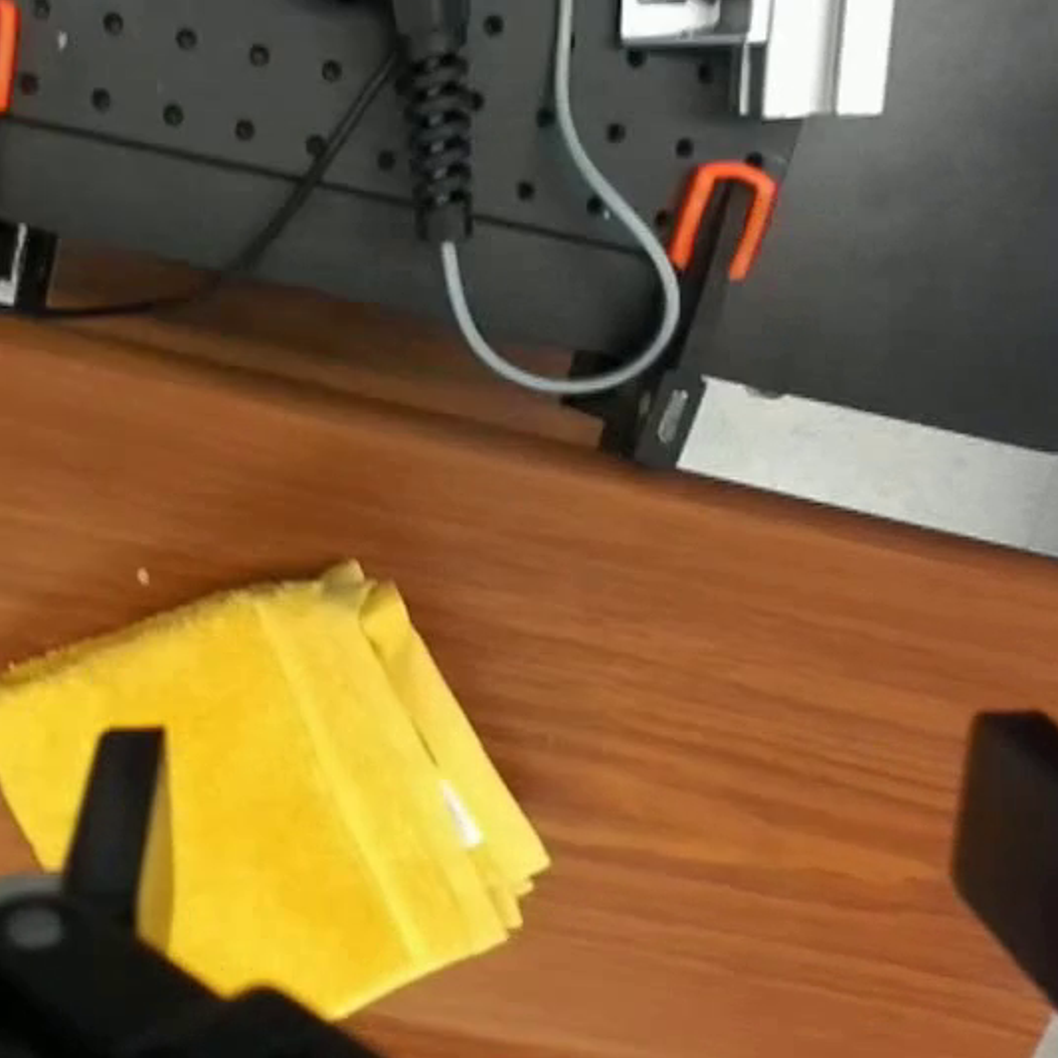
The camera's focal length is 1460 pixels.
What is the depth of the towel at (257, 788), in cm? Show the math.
Actual size ≈ 17.1 cm
Edge pixels: (175, 609), (359, 1010)
Size in the image = √((359 - 175)² + (1010 - 609)²) = 441 px
Distance = focal length × actual size / size in the image = 1460 × 17.1 / 441 = 56.6 cm
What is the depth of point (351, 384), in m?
0.559
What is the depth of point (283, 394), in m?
0.516
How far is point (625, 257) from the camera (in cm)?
52.9
